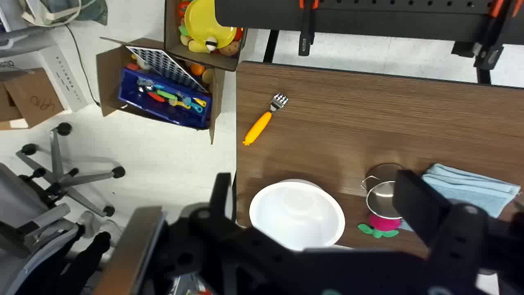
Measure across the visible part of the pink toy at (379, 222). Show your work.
Real span ≈ 6.3 cm
Opposite edges: (369, 221), (398, 226)
Span in pixels = √((398 - 369)² + (226 - 221)²) = 29 px
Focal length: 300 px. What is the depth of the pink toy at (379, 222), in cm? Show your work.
Depth = focal length · real span / span in pixels = 300 · 6.3 / 29 = 65.2 cm
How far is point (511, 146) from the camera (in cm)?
55.6
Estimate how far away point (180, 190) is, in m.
1.94
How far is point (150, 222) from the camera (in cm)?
10.6
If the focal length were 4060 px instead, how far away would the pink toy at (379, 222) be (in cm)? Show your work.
Depth = focal length · real span / span in pixels = 4060 · 6.3 / 29 = 882.0 cm
